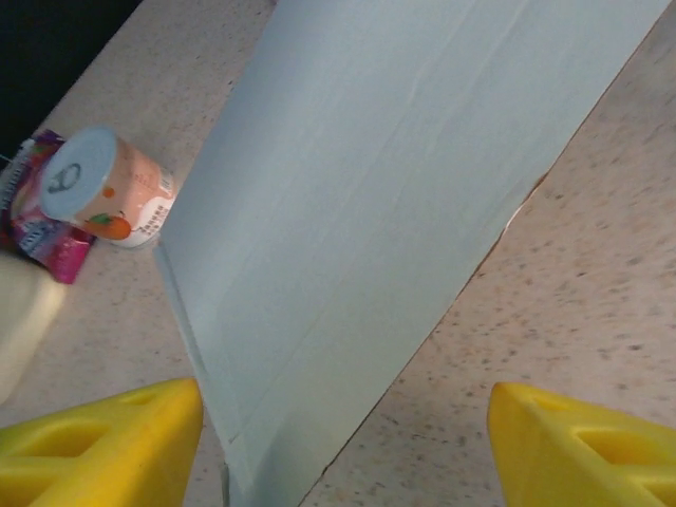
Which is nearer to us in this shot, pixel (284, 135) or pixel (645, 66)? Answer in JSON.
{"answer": "pixel (284, 135)"}
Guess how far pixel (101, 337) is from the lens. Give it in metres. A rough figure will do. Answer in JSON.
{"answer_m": 0.31}
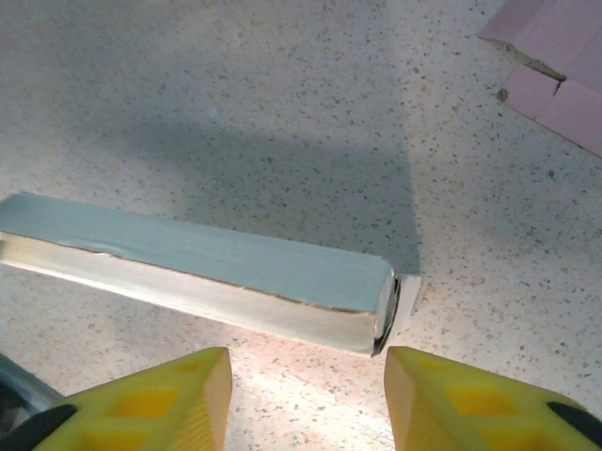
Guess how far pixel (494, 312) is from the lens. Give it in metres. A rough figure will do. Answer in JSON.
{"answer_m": 0.22}
